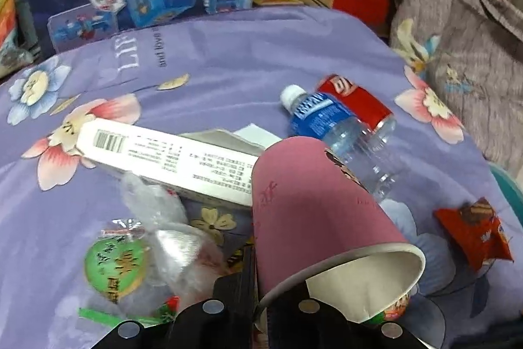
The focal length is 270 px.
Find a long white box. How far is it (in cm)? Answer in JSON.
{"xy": [169, 158], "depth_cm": 17.2}
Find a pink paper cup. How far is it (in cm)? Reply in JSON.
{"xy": [309, 201], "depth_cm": 9.8}
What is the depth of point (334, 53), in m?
0.411
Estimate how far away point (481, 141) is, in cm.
42.8
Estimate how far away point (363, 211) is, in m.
0.090
